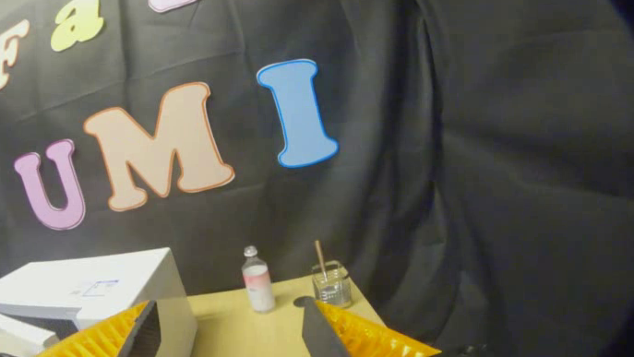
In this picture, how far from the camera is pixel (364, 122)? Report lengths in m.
0.760 meters
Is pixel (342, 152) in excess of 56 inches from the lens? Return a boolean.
false
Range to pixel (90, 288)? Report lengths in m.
0.337 meters
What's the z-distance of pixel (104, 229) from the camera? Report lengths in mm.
661 millimeters
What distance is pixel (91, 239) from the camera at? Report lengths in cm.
65.6 centimeters
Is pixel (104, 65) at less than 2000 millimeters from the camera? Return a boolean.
true
